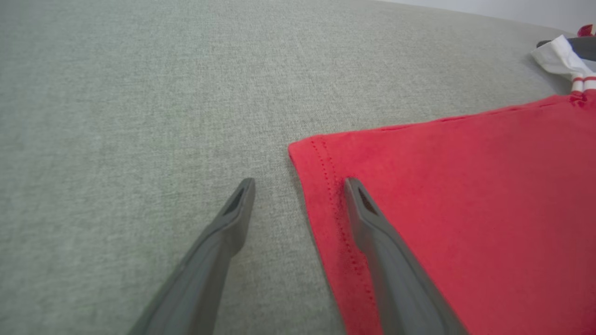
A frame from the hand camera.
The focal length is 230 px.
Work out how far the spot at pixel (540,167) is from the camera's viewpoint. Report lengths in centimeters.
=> Approximately 13.1 cm
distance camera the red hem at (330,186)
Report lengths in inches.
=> Approximately 4.2 in
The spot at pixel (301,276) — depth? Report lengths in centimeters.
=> Approximately 8.8 cm
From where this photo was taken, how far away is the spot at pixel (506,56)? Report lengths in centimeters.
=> Approximately 21.6 cm
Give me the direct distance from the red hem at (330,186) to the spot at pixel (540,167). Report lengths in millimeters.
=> Approximately 135 mm
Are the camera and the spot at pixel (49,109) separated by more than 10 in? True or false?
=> False
